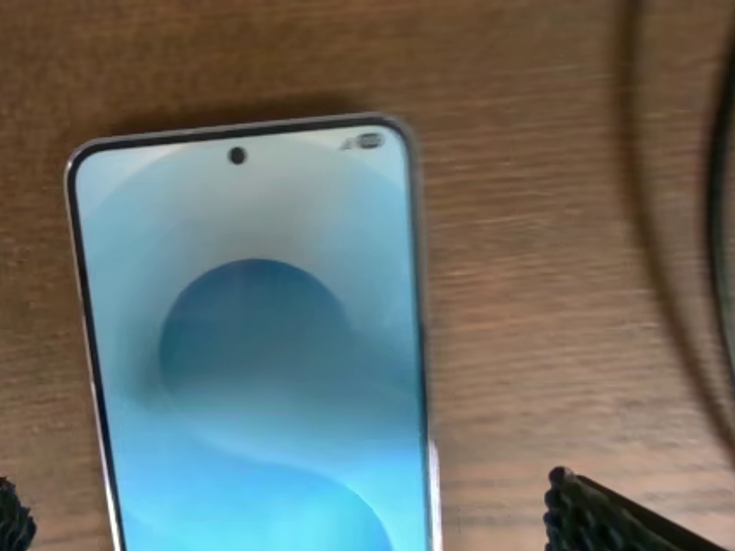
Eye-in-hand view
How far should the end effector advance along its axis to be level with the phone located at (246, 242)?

3.7 cm

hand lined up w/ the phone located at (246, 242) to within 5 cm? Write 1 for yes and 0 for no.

1

